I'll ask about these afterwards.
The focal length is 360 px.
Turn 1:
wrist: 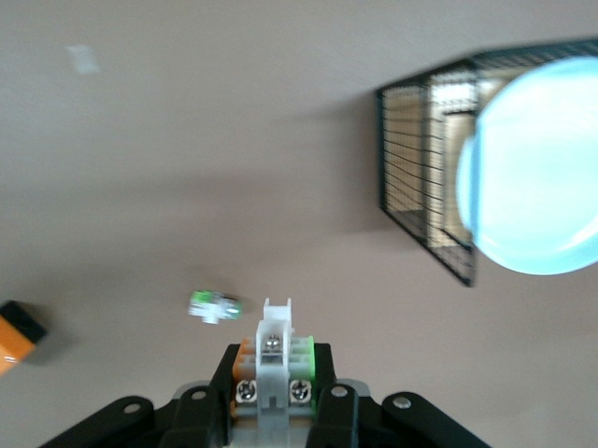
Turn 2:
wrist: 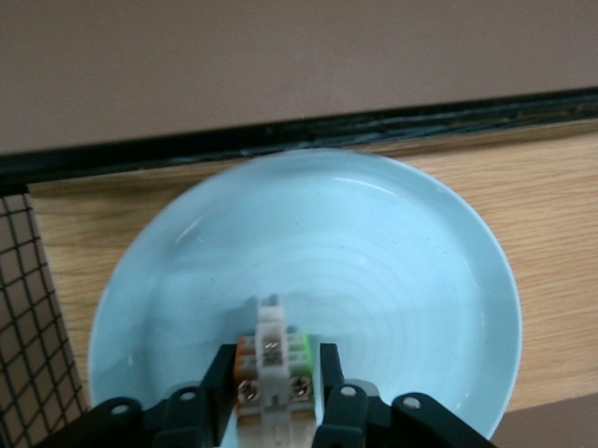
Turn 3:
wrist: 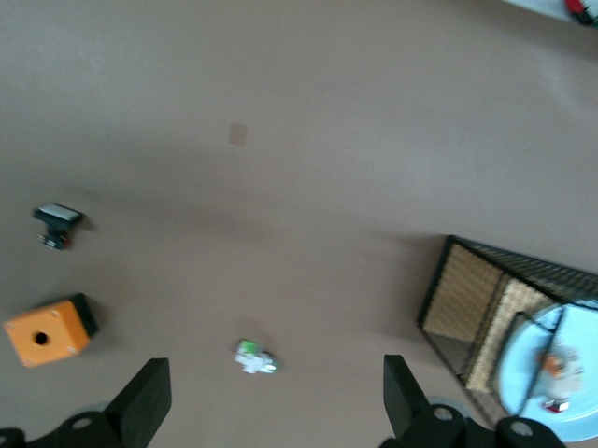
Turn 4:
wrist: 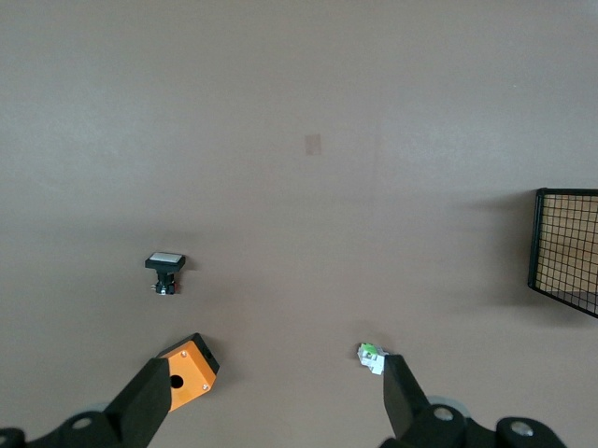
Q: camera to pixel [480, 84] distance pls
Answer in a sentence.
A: The depth at pixel [480, 84] is 53.4 centimeters.
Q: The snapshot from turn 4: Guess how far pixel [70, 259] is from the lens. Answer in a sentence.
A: The camera is separated from pixel [70, 259] by 56.2 centimeters.
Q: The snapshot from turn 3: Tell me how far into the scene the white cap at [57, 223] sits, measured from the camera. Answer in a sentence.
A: The z-distance from the camera to the white cap at [57, 223] is 50.5 centimeters.
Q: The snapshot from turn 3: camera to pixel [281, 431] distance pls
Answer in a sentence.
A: Along the camera's viewing axis, pixel [281, 431] is 63.6 centimeters out.
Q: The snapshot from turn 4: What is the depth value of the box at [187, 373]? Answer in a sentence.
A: The range from the camera to the box at [187, 373] is 51.9 centimeters.
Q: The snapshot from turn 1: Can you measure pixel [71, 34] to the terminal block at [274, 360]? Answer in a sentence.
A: distance from pixel [71, 34] to the terminal block at [274, 360] is roughly 47.2 centimeters
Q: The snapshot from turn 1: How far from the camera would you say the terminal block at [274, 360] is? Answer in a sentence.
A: The estimated depth of the terminal block at [274, 360] from the camera is 13.4 centimeters.
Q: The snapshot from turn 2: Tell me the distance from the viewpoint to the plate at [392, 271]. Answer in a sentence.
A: The z-distance from the camera to the plate at [392, 271] is 16.9 centimeters.
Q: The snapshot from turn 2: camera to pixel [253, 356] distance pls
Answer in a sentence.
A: The z-distance from the camera to pixel [253, 356] is 14.5 centimeters.
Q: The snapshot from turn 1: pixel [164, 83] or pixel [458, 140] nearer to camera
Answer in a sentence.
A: Measured from the camera, the closer of pixel [164, 83] and pixel [458, 140] is pixel [458, 140].
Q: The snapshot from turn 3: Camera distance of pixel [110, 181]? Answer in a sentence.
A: The camera sees pixel [110, 181] at a depth of 52.7 centimeters.
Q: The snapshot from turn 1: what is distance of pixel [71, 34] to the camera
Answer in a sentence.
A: The z-distance from the camera to pixel [71, 34] is 41.8 centimeters.
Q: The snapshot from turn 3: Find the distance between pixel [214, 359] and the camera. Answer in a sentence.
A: Looking through the camera, pixel [214, 359] is about 59.9 centimeters away.
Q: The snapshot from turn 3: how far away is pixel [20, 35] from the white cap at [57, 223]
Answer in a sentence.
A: The distance separating the white cap at [57, 223] and pixel [20, 35] is roughly 25.1 centimeters.
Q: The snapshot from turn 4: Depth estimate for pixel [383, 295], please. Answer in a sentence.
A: The distance between the lens and pixel [383, 295] is 57.6 centimeters.
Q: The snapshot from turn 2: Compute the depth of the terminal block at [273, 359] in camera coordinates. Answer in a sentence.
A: The z-distance from the camera to the terminal block at [273, 359] is 13.7 centimeters.
